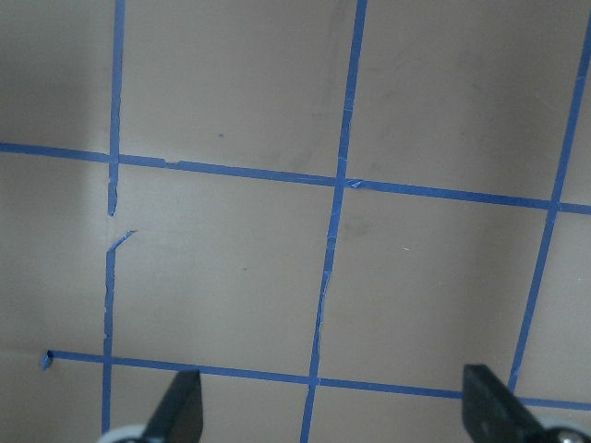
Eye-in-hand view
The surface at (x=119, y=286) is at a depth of 19 in.
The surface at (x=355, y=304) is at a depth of 19 in.
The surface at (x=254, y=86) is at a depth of 18 in.
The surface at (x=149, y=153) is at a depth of 18 in.
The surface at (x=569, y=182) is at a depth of 18 in.
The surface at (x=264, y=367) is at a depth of 20 in.
